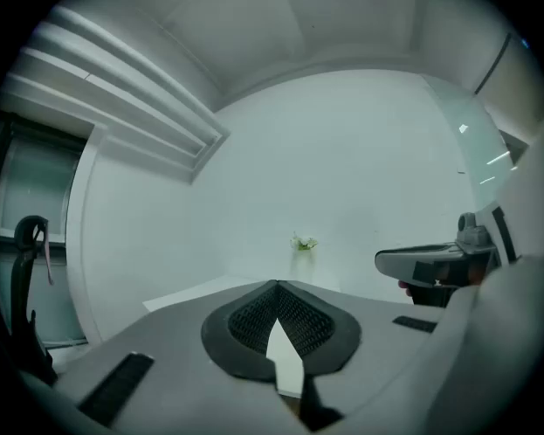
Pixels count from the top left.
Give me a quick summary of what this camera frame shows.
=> A fisheye view past a gripper's dark, textured fingers toward a small green and white plant against a plain white wall, with a dark chair-like shape at left and a grey and black device at right.
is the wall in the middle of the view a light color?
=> Yes, it's white.
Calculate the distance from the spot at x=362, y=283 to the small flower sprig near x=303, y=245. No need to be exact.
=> 42 cm.
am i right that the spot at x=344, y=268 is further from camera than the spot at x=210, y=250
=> No.
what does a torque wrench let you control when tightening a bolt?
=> How much torque is applied.
